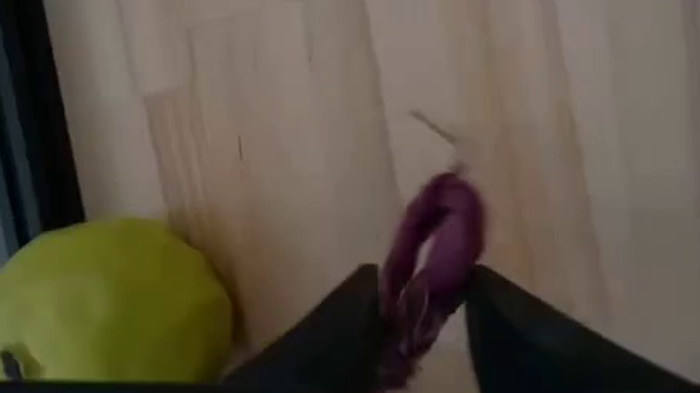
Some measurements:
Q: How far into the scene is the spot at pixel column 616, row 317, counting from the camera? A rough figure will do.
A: 0.14 metres
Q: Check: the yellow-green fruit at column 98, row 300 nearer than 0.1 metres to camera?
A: no
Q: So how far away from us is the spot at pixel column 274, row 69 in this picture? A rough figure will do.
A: 0.17 metres
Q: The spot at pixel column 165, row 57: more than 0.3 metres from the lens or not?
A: no
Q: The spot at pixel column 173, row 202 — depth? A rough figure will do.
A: 0.19 metres
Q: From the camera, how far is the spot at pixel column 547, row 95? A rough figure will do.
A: 0.14 metres
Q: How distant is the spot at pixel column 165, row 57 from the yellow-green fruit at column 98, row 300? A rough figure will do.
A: 0.09 metres
